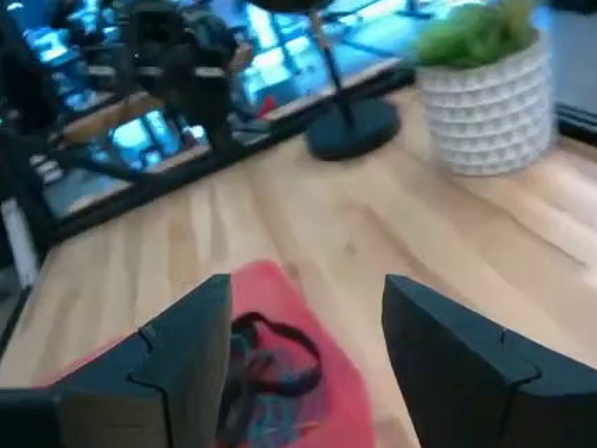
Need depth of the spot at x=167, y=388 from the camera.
About 2.3 in
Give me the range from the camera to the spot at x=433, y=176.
About 21.7 in
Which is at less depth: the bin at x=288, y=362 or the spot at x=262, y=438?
The spot at x=262, y=438
